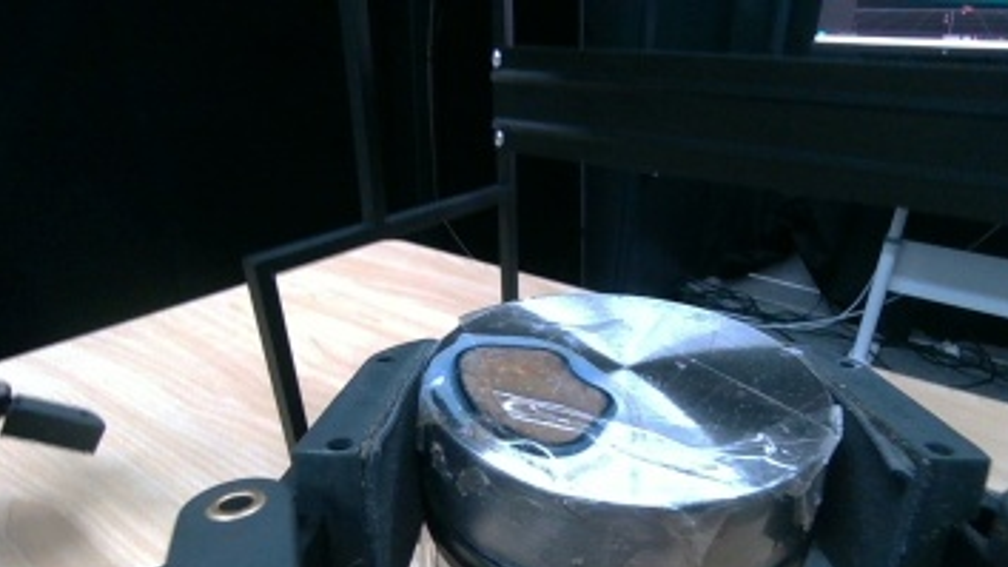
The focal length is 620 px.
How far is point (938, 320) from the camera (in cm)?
183.4
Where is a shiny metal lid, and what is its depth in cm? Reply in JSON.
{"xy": [633, 425], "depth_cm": 7.8}
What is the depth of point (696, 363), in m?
0.093
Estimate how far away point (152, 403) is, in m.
0.367
